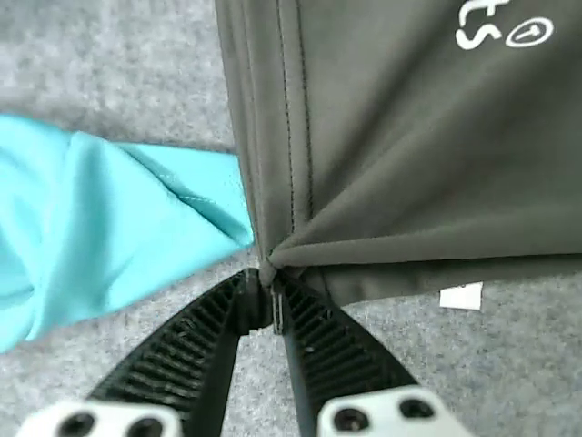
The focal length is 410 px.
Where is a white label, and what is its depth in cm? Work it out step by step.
Location: (461, 297)
Endpoints: (439, 296), (481, 296)
Size in the image = 481 - 439 = 42 px
Real size ~ 1.4 cm
Distance = focal length * real size / size in the image = 410 * 1.4 / 42 = 13.7 cm
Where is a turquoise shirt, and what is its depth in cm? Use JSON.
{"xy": [100, 210], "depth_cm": 13.5}
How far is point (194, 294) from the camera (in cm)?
15.2
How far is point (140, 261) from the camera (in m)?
0.14
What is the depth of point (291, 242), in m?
0.13
